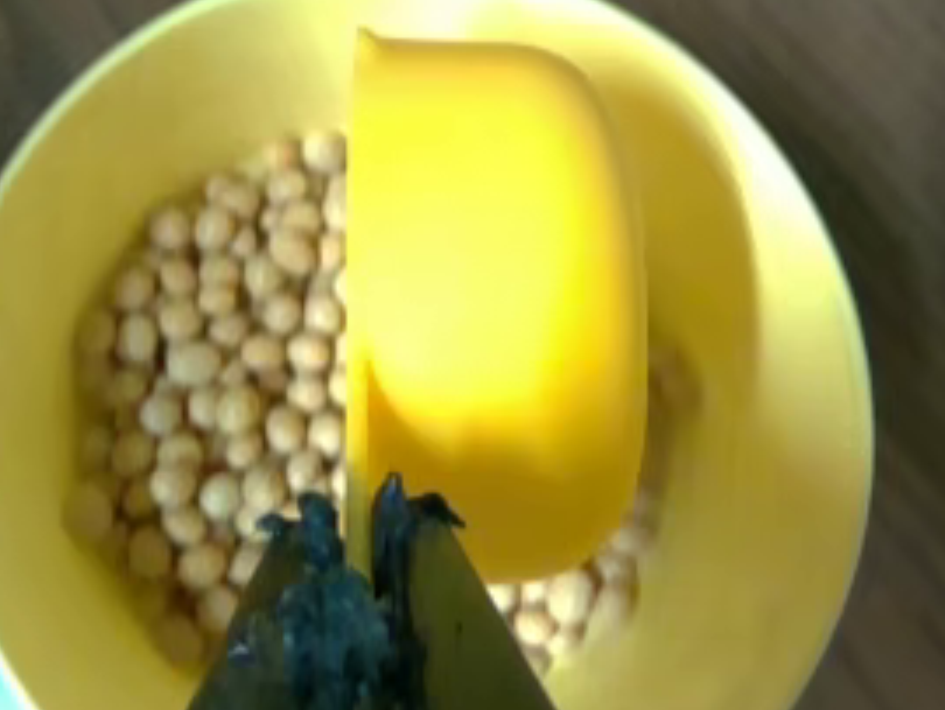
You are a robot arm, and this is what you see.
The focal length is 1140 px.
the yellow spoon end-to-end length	5.2 cm
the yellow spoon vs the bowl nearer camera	the yellow spoon
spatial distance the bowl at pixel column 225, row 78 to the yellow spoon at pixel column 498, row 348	7.8 cm
